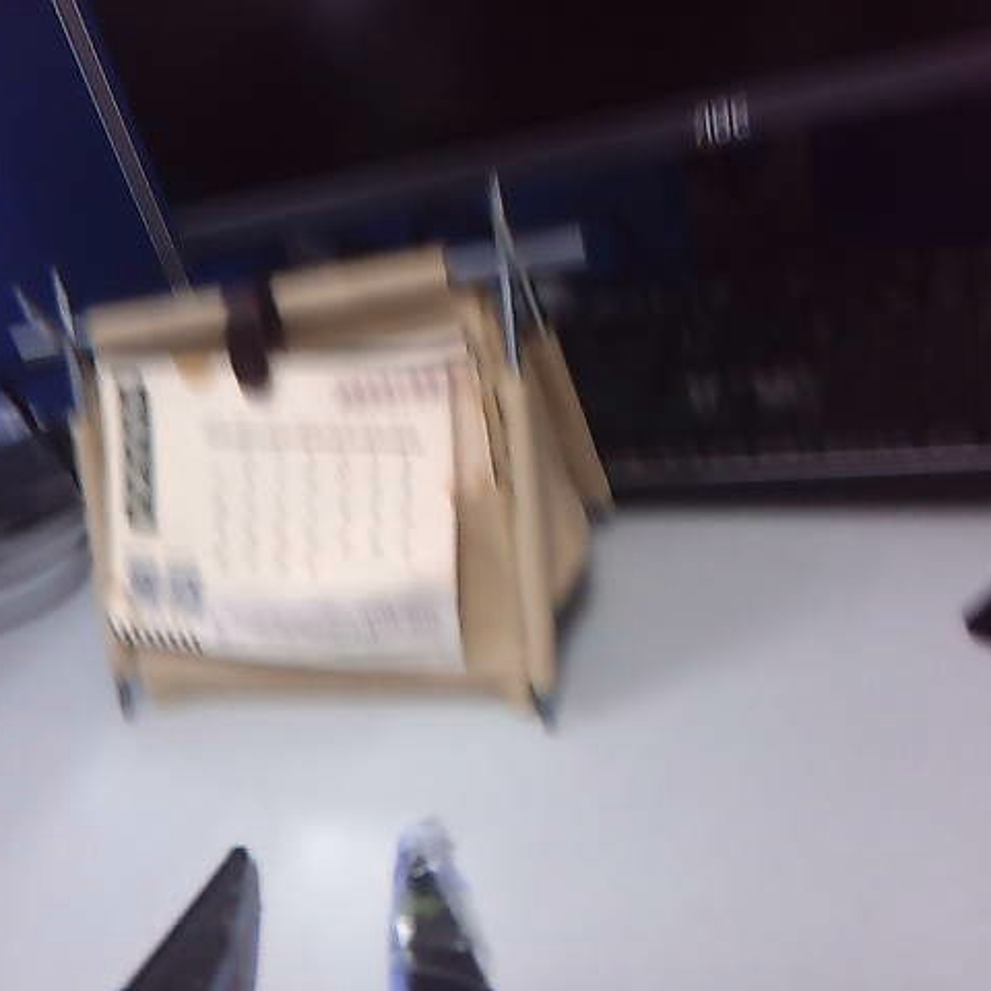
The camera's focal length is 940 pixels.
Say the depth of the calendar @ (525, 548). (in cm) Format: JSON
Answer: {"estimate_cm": 31.7}
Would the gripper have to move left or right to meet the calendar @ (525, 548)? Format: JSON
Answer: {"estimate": "right"}
